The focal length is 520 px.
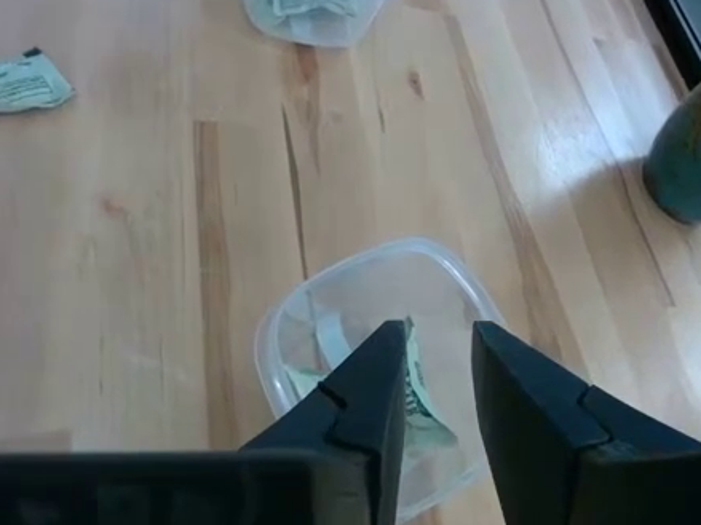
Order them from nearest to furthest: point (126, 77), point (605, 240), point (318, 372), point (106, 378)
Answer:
point (106, 378), point (318, 372), point (126, 77), point (605, 240)

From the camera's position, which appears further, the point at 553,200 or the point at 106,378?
the point at 553,200

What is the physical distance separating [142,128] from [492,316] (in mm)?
184

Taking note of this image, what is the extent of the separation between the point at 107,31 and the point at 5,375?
0.164 metres

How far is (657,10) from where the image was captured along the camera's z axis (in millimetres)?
448

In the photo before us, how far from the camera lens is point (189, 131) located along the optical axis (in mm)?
247

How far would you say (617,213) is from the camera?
1.044 feet

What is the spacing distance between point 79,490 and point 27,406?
171mm

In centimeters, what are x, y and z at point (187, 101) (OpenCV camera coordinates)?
(-7.6, -7.6, 25.3)

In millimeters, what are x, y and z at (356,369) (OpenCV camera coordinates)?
(1, 17, 82)

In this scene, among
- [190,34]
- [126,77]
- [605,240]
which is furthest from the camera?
[605,240]

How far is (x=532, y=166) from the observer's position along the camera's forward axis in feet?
1.019

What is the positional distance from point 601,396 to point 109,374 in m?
0.173

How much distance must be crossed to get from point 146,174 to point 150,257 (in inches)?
1.55

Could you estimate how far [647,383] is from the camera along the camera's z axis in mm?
266

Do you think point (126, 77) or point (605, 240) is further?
point (605, 240)

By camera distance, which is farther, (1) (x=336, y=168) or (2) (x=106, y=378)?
(1) (x=336, y=168)

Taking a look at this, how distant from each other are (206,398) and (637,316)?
23.5 cm

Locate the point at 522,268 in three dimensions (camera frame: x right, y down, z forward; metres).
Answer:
(0.093, 0.003, 0.273)

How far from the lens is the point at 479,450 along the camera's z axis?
8.72 inches

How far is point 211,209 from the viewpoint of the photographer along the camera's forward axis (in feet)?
0.765

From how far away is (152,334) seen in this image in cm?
20.3

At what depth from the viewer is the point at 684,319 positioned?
0.296 metres
